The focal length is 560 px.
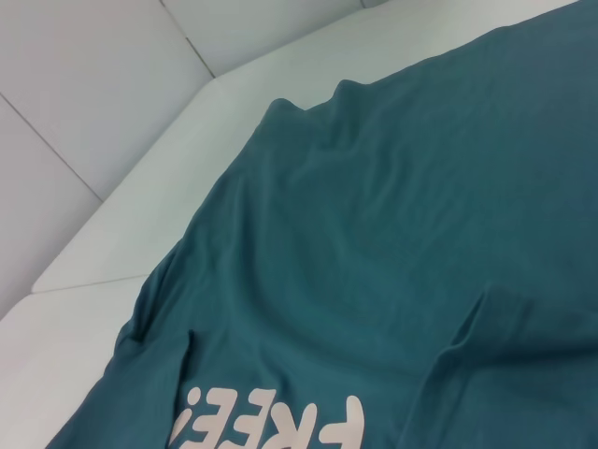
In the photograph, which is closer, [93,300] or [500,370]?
[500,370]

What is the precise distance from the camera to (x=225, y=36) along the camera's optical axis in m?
1.096

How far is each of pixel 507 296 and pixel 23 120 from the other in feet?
2.803

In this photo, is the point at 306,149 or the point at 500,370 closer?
the point at 500,370

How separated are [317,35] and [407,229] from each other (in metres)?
0.642

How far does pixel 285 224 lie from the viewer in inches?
21.66

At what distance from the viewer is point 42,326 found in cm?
71.5

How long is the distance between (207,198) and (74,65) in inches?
17.99

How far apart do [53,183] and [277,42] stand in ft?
1.536

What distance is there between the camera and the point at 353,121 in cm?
63.2

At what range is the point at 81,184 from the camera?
97.0 cm

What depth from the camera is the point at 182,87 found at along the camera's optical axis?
113.1cm

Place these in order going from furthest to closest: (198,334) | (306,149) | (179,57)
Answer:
(179,57), (306,149), (198,334)

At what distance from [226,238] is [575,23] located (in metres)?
0.395

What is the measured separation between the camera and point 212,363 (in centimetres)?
45.3

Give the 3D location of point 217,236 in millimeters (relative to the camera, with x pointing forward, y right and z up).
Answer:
(611, -94, -10)

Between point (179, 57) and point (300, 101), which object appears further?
point (179, 57)

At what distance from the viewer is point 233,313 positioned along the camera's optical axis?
481 mm

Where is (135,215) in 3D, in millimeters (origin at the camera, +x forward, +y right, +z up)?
(830, -246, 17)

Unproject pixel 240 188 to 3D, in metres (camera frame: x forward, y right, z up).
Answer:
(0.662, -0.075, 0.045)

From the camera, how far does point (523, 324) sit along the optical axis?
0.883 feet

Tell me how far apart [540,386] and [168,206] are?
0.598m

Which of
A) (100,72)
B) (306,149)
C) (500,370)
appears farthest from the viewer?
(100,72)
